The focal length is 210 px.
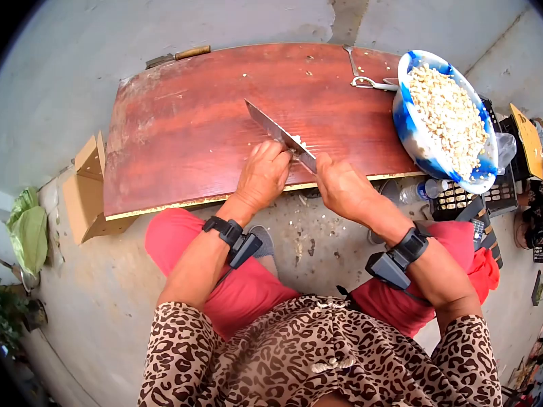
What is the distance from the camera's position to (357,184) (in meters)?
0.26

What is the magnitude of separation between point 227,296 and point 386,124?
514 mm

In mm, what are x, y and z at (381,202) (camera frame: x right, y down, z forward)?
(147, -3, 252)

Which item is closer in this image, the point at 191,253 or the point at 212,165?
the point at 191,253

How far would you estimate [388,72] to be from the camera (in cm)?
43.6

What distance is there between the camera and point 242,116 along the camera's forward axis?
0.41 meters

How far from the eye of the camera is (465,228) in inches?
9.47

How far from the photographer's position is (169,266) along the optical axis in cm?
29.8

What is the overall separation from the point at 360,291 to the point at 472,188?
13.56 inches

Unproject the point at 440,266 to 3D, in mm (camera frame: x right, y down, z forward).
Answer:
(221, 82, 199)

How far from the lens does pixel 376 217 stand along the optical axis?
0.25m

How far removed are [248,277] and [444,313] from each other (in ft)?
1.19

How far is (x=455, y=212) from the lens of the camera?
1.738 feet

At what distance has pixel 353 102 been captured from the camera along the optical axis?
42.1 cm

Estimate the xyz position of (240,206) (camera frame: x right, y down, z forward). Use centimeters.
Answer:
(-5.1, 0.6, 33.9)

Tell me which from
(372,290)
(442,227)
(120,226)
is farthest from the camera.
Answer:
(120,226)

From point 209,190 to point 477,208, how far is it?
703mm

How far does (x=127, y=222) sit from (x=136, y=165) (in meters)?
0.39

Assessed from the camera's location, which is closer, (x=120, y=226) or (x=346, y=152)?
(x=346, y=152)

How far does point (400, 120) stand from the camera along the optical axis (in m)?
0.37

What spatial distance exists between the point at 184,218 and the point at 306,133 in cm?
28.6

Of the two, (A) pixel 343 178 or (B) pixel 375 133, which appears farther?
(B) pixel 375 133

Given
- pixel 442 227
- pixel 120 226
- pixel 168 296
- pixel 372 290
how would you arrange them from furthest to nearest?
pixel 120 226 → pixel 372 290 → pixel 442 227 → pixel 168 296
